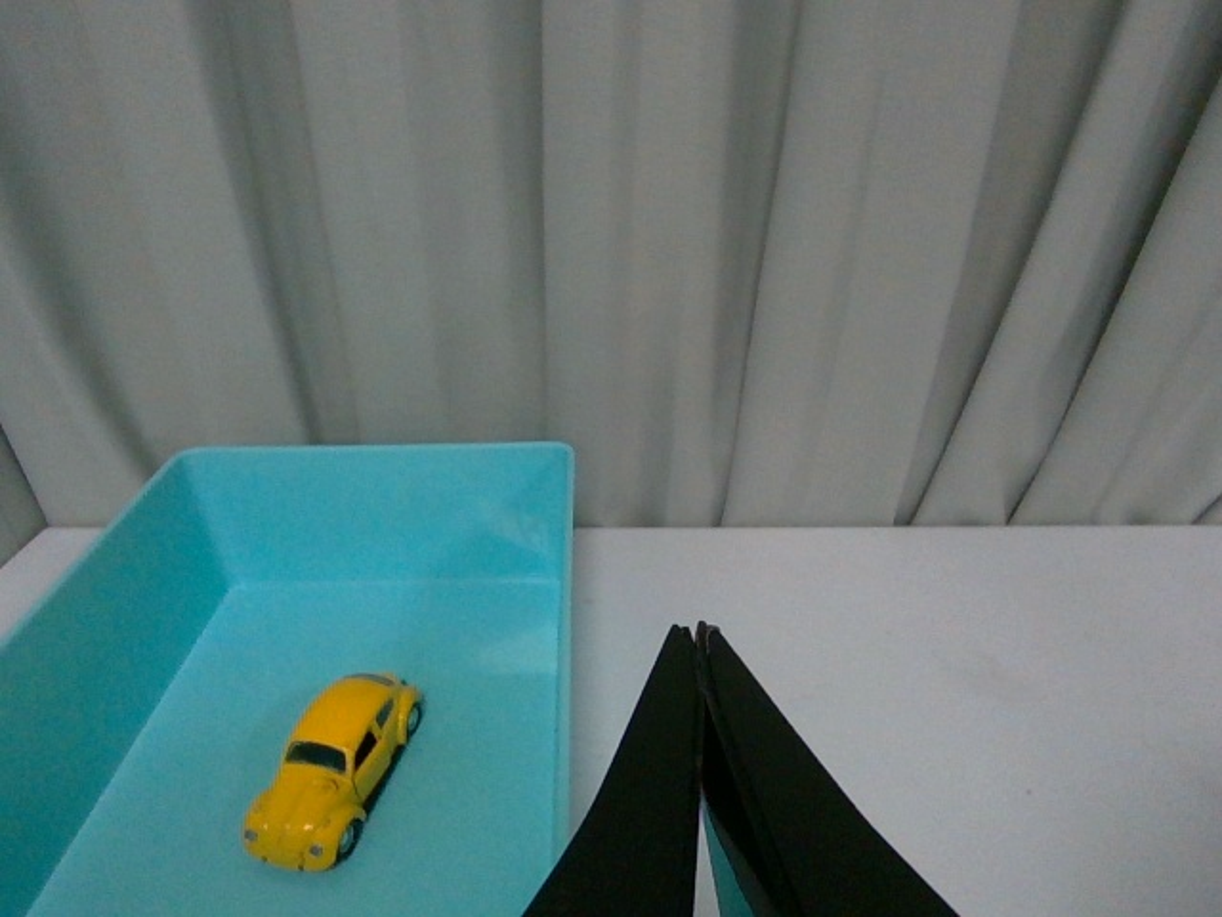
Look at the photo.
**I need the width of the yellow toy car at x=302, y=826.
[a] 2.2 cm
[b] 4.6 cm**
b

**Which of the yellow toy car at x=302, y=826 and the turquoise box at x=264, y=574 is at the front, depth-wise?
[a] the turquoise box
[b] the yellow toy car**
b

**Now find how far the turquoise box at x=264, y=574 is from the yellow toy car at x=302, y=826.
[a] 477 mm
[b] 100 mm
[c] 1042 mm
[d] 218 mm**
d

